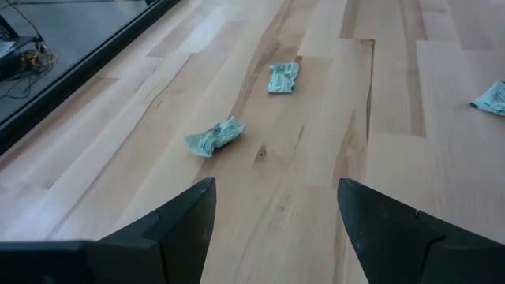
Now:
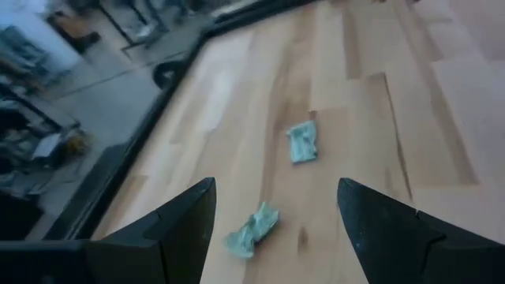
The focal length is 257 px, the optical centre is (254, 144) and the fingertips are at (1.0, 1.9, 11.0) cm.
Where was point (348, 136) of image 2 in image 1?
[326, 81]
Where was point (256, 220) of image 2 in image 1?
[221, 128]
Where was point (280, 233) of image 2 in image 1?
[241, 144]
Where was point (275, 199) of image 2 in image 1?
[244, 117]
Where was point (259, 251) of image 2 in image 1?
[217, 154]
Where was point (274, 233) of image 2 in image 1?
[235, 144]
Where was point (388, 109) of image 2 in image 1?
[369, 67]
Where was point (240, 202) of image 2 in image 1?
[210, 110]
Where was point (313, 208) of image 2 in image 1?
[278, 131]
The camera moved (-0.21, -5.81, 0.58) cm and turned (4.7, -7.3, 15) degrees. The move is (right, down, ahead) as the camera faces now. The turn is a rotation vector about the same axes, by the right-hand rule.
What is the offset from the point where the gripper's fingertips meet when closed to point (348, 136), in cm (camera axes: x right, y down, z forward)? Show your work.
Match in image 1: (326, 81)
Lens distortion: small
With the camera's turn undone = (326, 81) rotated by (-4.7, 7.3, -15) degrees = (344, 80)
Disparity in y = 80 - 136 = -56 px
Pixels from centre = 80 - 144 = -64 px
Depth = (focal length * move down - pixels from centre * move ahead) / disparity = (257 * (-5.81) - (-64) * 0.58) / (-56) = (-1493.17 - (-37.12)) / (-56) = -1456.05 / (-56) = 26.0 cm
Right of the camera = (x - centre x) * depth / focal length = (348 - 254) * 26.0 / 257 = 9.5 cm
Down from the camera = (y - centre y) * depth / focal length = (136 - 144) * 26.0 / 257 = -0.8 cm
Offset = (right, down, depth) - fingertips = (9.5, -0.8, 26.0) - (1.0, 1.9, 11.0) = (8.5, -2.7, 15.0) cm
Between the fingers? no
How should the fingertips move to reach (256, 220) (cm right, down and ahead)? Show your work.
Match in image 1: (221, 128)
Lens distortion: small
With the camera's turn undone = (221, 128) rotated by (-4.7, 7.3, -15) degrees = (253, 154)
Disparity in y = 154 - 220 = -66 px
Pixels from centre = 154 - 144 = 10 px
Depth = (focal length * move down - pixels from centre * move ahead) / disparity = (257 * (-5.81) - 10 * 0.58) / (-66) = (-1493.17 - 5.8) / (-66) = -1498.97 / (-66) = 22.7 cm
Right of the camera = (x - centre x) * depth / focal length = (256 - 254) * 22.7 / 257 = 0.2 cm
Down from the camera = (y - centre y) * depth / focal length = (220 - 144) * 22.7 / 257 = 6.7 cm
Offset = (right, down, depth) - fingertips = (0.2, 6.7, 22.7) - (1.0, 1.9, 11.0) = (-0.8, 4.8, 11.7) cm
Between the fingers? no
